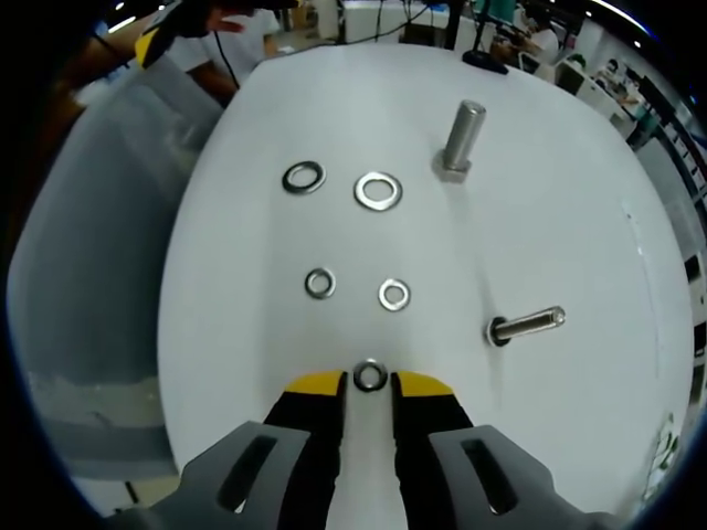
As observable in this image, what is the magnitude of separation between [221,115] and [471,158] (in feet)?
1.090

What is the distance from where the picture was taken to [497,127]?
204 millimetres

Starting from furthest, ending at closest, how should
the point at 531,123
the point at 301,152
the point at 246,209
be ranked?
the point at 531,123, the point at 301,152, the point at 246,209

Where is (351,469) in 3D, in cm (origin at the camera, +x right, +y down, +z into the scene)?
(-0.6, 11.7, 10.0)

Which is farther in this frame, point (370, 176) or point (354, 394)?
point (370, 176)

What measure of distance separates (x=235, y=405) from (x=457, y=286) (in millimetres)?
160

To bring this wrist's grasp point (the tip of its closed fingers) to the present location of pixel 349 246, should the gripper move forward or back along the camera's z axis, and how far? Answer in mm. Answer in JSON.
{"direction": "forward", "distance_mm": 23}

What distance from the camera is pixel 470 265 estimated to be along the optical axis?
143 mm

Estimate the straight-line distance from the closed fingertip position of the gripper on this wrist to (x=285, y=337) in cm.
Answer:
5.4

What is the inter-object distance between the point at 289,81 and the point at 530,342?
41.3 centimetres

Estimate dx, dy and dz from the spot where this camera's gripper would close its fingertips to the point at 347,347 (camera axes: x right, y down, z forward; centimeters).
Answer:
(-1.2, -1.8, 0.1)

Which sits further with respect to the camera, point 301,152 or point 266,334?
point 301,152

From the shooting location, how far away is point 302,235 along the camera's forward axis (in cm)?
15.2

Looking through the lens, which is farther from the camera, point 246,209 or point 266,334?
point 246,209

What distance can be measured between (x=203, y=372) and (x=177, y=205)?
0.166m

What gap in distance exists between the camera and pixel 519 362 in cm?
11.9

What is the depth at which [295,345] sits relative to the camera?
12.8 cm

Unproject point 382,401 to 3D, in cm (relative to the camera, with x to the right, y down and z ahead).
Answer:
(1.1, 7.3, 11.6)

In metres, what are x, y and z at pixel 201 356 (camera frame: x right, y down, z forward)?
(-0.108, 0.059, 0.123)

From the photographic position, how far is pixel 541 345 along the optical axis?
0.399ft

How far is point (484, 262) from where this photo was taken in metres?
0.144

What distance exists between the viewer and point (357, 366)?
0.404ft

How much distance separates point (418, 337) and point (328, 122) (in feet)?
0.688

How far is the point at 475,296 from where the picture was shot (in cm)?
13.6

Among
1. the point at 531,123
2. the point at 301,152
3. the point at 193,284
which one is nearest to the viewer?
the point at 193,284

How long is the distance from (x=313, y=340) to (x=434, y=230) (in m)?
0.106

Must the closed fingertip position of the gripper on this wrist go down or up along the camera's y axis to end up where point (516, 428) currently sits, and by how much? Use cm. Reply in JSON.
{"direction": "down", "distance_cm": 4.4}
